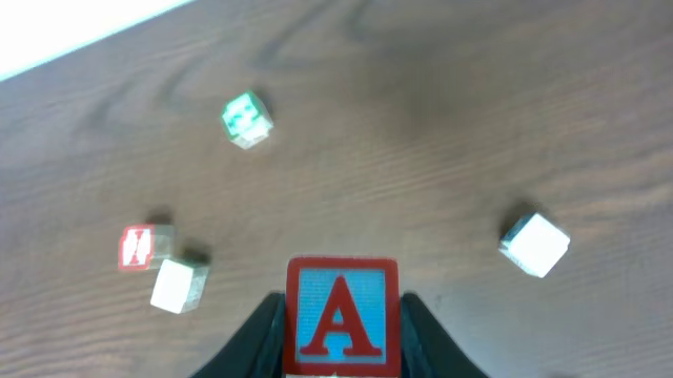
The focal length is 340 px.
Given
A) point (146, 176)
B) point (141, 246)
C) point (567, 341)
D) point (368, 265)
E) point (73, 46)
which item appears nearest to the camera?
point (368, 265)

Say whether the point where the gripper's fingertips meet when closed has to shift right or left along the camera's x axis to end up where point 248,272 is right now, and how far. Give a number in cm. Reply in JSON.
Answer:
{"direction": "left", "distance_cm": 8.2}

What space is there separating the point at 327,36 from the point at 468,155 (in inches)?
6.93

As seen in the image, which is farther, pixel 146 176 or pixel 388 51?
pixel 146 176

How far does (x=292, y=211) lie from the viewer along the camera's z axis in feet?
1.029

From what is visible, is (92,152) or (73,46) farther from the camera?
(73,46)

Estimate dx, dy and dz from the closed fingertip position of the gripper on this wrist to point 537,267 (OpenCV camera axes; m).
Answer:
(0.146, 0.023, 0.152)

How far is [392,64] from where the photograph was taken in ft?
1.039

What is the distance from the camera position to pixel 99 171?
0.354 meters

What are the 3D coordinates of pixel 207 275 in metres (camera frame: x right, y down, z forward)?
(-0.122, 0.081, 0.318)

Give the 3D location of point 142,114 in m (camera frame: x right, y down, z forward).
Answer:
(-0.206, -0.078, 0.355)

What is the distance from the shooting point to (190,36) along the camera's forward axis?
0.358m

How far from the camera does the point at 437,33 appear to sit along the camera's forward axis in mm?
313

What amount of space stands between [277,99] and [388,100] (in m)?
0.107

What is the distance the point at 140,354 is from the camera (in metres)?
0.319

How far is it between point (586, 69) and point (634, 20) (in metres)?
0.057

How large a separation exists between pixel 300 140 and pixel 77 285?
270 mm

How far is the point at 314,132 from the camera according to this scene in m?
0.320

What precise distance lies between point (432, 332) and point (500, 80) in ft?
0.946

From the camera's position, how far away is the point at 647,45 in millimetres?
282

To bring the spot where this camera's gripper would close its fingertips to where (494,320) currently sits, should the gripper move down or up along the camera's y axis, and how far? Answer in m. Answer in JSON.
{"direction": "down", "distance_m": 0.073}

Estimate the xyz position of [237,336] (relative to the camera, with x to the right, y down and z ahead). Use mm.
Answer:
(-20, 29, 67)

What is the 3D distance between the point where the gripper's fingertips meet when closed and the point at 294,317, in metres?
0.012

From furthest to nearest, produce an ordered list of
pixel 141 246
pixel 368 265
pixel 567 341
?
pixel 141 246, pixel 567 341, pixel 368 265

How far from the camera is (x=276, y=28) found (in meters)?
0.342

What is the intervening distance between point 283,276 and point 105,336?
189 mm

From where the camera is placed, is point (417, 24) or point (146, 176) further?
point (146, 176)
